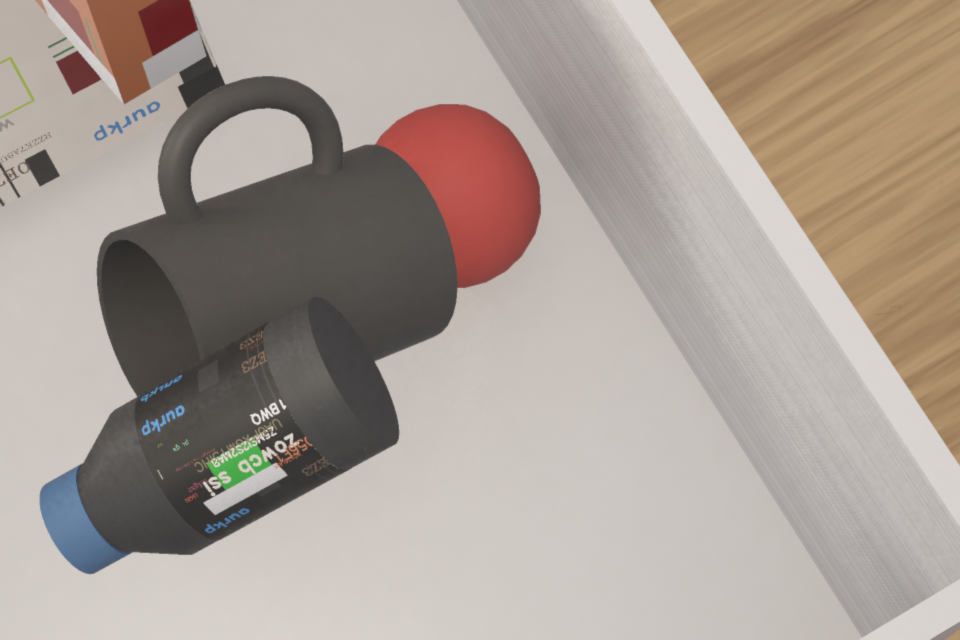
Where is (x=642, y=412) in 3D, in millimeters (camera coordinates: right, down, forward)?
(57, 32, 725)

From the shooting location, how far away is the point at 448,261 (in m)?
0.655

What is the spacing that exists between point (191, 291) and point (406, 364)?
13.8 cm

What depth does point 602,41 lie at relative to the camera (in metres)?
0.620

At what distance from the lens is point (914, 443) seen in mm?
550

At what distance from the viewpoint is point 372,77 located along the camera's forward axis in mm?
763

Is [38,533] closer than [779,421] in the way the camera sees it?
No

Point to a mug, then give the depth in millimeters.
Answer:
(275, 245), 626 millimeters

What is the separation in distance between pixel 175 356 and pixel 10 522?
9.8cm

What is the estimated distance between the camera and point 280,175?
0.657 metres

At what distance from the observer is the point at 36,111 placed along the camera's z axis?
2.335ft

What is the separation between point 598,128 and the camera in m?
0.677

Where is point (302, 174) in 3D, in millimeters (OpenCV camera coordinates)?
(-56, -46, 653)

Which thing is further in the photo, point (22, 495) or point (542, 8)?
point (22, 495)

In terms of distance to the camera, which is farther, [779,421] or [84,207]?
[84,207]

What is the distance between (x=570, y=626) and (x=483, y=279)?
0.122m

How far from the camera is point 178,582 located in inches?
27.91

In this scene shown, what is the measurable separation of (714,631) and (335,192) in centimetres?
20.0
